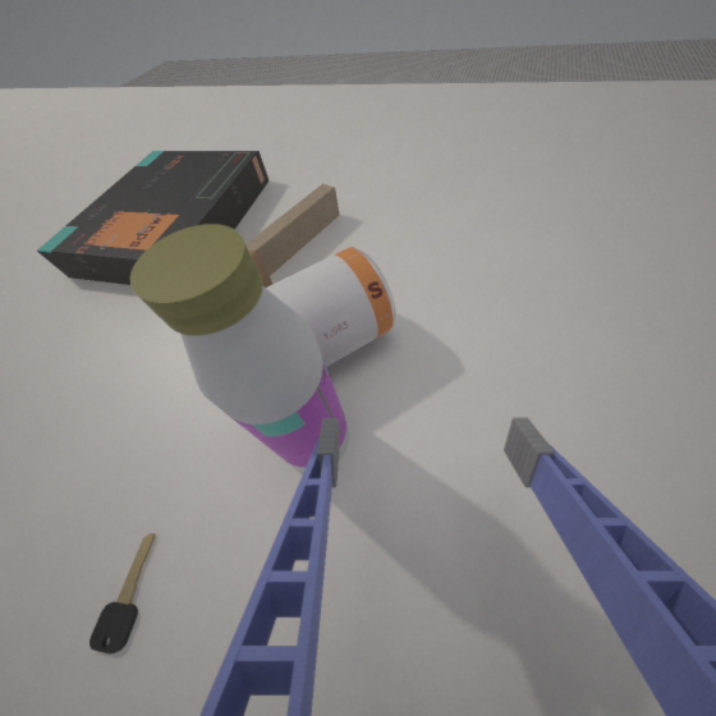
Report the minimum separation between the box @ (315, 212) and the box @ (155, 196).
2 in
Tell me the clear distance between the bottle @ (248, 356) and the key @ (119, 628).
3 in
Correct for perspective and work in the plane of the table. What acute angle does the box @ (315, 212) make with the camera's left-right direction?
54°
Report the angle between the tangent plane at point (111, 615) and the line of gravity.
90°
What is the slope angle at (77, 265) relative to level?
90°
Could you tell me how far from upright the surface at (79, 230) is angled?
90°
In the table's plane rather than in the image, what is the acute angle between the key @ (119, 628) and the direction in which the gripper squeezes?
83°
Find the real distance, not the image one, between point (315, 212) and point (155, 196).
7 in
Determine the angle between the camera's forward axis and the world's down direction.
33°
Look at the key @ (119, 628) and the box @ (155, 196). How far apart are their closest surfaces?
8 in
